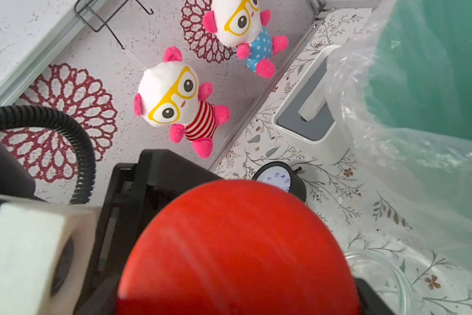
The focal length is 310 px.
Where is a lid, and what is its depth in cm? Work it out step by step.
Location: (237, 311)
Edges: (118, 292), (356, 292)
Size in pixels = 356 - 118 = 238 px
Physical size: about 5.6 cm
Depth = focal length * physical size / size in pixels = 310 * 5.6 / 238 = 7.3 cm
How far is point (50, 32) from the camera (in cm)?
51.0
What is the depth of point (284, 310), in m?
0.07
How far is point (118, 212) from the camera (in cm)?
15.9
